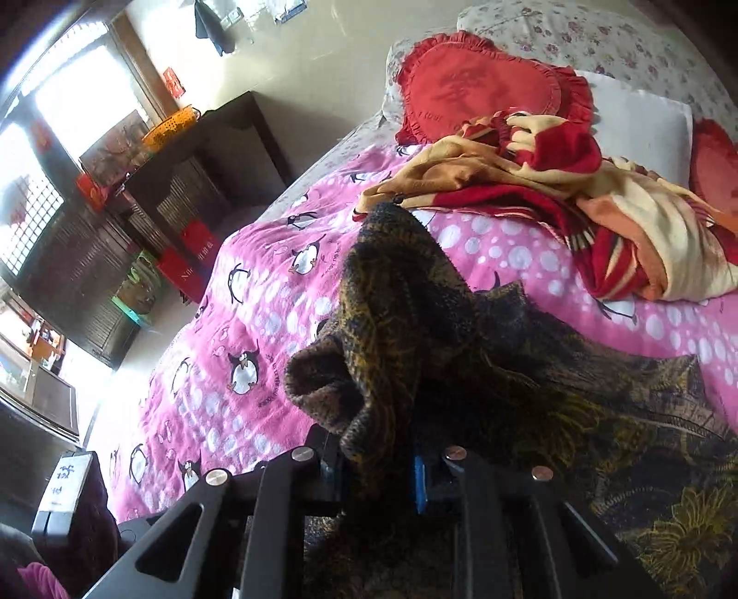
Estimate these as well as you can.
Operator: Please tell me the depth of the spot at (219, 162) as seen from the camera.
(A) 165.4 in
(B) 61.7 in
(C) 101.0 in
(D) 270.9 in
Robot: B
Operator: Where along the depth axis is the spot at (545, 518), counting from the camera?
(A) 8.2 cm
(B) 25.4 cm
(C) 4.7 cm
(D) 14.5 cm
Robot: C
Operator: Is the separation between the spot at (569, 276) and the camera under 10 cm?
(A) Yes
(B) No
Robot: B
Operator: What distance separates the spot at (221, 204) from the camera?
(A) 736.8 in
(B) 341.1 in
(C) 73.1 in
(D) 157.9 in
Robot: C
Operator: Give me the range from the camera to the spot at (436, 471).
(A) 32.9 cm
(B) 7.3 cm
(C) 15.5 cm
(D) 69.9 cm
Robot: B
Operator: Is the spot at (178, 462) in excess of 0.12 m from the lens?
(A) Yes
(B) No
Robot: A
